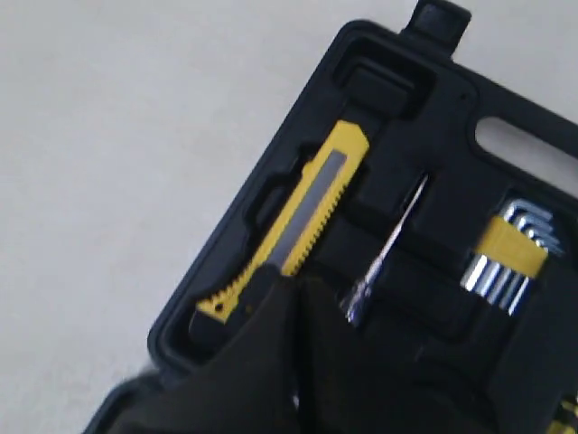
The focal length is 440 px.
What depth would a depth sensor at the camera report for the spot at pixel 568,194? It's roughly 0.237 m from the lens.
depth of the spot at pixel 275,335 Somewhere near 0.085 m.
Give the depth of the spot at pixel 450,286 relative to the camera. Looks like 0.232 m.
